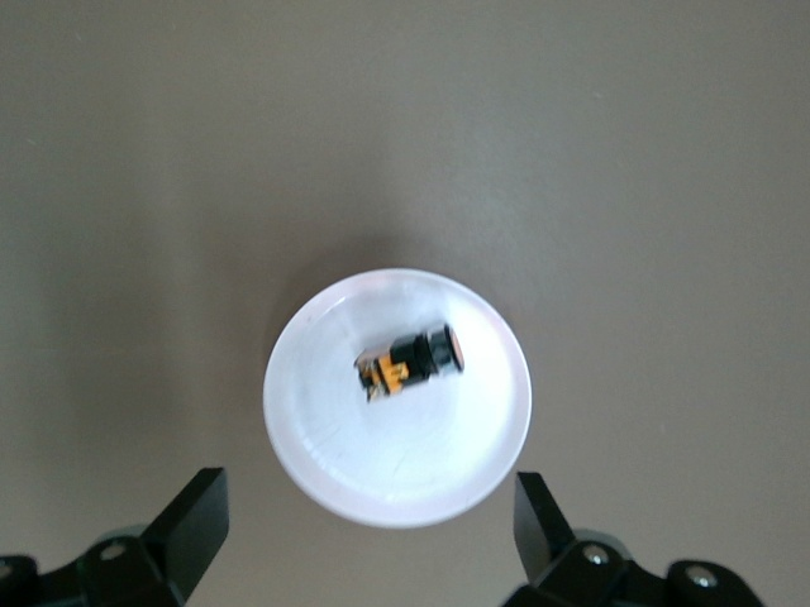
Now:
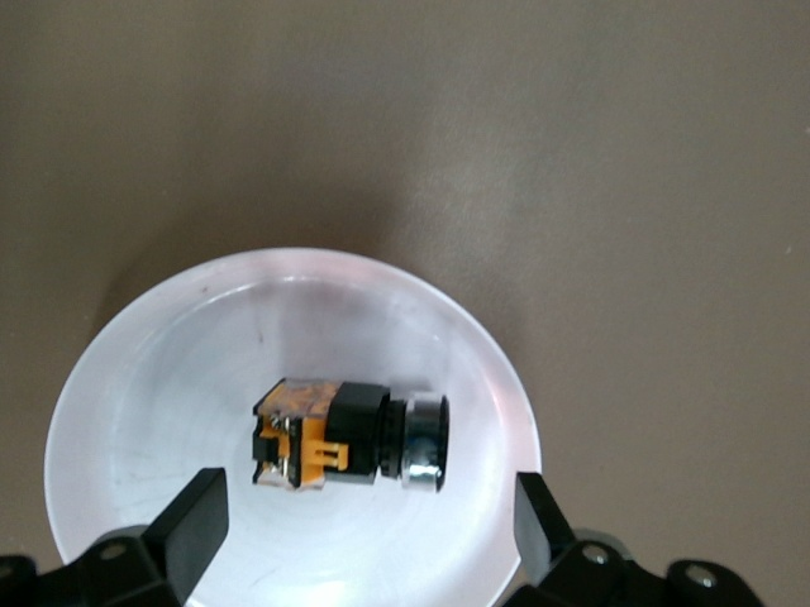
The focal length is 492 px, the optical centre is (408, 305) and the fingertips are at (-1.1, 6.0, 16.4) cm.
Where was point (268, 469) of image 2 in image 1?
[373, 392]
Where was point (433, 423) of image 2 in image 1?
[442, 338]
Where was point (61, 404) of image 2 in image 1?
[266, 403]
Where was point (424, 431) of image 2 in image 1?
[439, 344]
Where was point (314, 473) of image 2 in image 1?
[395, 384]
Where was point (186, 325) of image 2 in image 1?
[307, 341]
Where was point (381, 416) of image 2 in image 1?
[417, 345]
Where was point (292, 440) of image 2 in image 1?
[378, 372]
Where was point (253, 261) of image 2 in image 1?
[325, 295]
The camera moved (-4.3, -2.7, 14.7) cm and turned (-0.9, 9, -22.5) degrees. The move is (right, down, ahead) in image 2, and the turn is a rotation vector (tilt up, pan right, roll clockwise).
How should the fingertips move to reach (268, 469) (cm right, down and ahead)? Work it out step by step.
In image 1: (373, 392)
Lens distortion: small
Corrected for the turn = (373, 392) rotated by (0.9, -9, 22.5) degrees = (266, 351)
Disparity in y = 351 - 469 = -118 px
Pixels from centre = 351 - 305 = 46 px
Depth = (focal length × move down - pixels from centre × move ahead) / disparity = (492 × (-2.7) - 46 × 14.7) / (-118) = (-1328.4 - 676.2) / (-118) = -2004.6 / (-118) = 17.0 cm
Right of the camera = (x - centre x) × depth / focal length = (268 - 408) × 17.0 / 492 = -4.8 cm
Down from the camera = (y - centre y) × depth / focal length = (469 - 305) × 17.0 / 492 = 5.7 cm
From the fingertips = (right, down, depth) - fingertips = (-4.8, 5.7, 17.0) - (-1.1, 6.0, 16.4) = (-3.7, -0.3, 0.6) cm
Is that point where the fingertips would close? maybe
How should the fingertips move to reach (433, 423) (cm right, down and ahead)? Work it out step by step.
In image 1: (442, 338)
Lens distortion: small
Corrected for the turn = (442, 338) rotated by (0.9, -9, 22.5) degrees = (353, 326)
Disparity in y = 326 - 423 = -97 px
Pixels from centre = 326 - 305 = 21 px
Depth = (focal length × move down - pixels from centre × move ahead) / disparity = (492 × (-2.7) - 21 × 14.7) / (-97) = (-1328.4 - 308.7) / (-97) = -1637.1 / (-97) = 16.9 cm
Right of the camera = (x - centre x) × depth / focal length = (433 - 408) × 16.9 / 492 = 0.9 cm
Down from the camera = (y - centre y) × depth / focal length = (423 - 305) × 16.9 / 492 = 4.1 cm
From the fingertips = (right, down, depth) - fingertips = (0.9, 4.1, 16.9) - (-1.1, 6.0, 16.4) = (2.0, -1.9, 0.5) cm
Is that point where the fingertips would close? no
